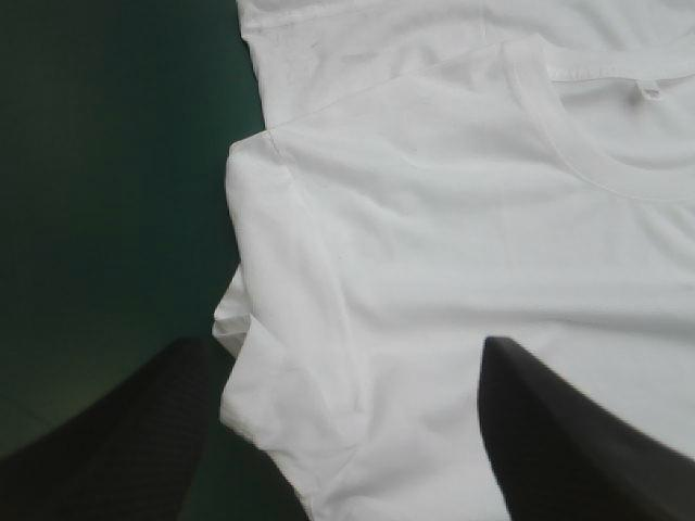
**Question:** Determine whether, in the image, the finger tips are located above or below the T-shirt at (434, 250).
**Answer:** below

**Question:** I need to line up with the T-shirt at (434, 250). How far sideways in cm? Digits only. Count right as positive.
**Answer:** 5.6

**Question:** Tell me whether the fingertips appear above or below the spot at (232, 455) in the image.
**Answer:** above

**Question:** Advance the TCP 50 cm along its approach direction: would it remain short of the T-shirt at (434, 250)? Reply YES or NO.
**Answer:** NO

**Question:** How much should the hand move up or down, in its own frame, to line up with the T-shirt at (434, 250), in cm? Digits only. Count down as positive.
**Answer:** 5.3

